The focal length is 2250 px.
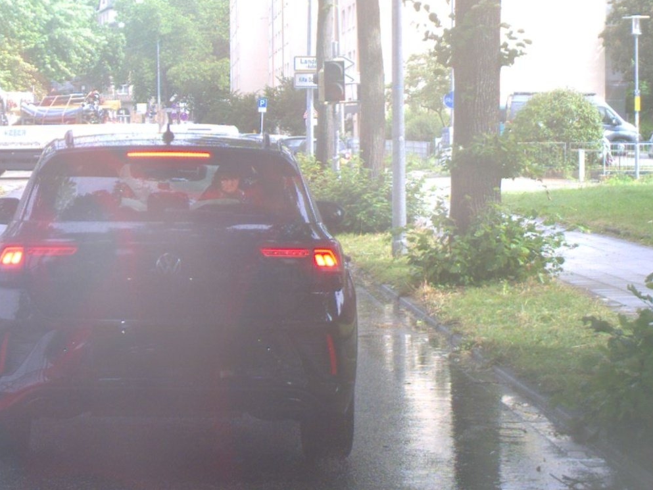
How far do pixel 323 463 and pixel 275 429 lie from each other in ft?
0.83

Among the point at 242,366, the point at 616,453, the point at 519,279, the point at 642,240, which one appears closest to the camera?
the point at 242,366

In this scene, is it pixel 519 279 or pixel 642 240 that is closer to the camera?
pixel 519 279

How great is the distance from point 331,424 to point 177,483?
725mm

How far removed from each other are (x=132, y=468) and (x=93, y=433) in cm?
24

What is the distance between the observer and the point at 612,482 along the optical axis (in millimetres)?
10436

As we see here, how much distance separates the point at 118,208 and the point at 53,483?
1.23m

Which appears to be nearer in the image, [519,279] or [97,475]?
[97,475]

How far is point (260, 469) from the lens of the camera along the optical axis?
9892 mm

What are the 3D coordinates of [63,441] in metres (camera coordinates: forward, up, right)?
(9.74, -0.85, -1.14)

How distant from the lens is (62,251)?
9851 millimetres

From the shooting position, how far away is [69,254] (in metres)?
9.82

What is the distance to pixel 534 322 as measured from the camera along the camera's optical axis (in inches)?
717

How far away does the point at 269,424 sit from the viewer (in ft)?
32.3

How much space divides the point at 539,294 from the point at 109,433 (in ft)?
37.0

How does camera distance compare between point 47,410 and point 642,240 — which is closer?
point 47,410

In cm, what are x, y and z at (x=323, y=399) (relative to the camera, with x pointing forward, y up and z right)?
(987, -67, -2)

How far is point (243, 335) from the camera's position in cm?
983

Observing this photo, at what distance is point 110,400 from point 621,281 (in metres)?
13.8

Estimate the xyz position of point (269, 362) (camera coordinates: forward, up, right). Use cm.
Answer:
(983, -51, -25)

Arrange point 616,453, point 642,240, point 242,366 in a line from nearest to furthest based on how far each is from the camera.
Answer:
point 242,366 → point 616,453 → point 642,240

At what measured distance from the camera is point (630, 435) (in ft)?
33.0

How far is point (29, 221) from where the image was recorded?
9.87 m
